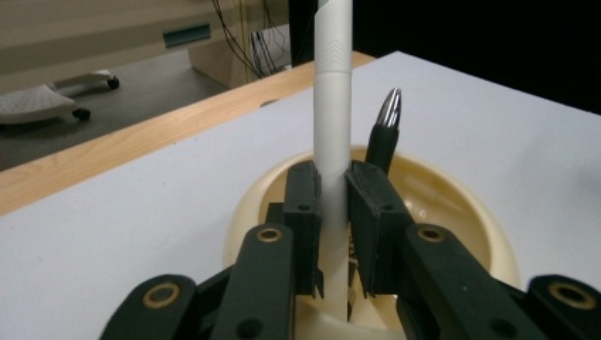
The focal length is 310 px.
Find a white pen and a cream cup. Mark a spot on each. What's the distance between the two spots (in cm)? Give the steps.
White pen: at (333, 106), depth: about 10.0 cm
Cream cup: at (454, 206), depth: about 12.0 cm
Difference across the image: about 6.0 cm
Depth difference = 12.0 - 10.0 = 2.0 cm
Straight-line distance = sqrt(difference across the image^2 + depth difference^2) = sqrt(6.0^2 + 2.0^2) = 6.3 cm
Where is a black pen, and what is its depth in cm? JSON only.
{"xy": [386, 133], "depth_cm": 10.0}
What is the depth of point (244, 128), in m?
0.326
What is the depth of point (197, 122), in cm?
37.3
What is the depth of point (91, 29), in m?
1.065
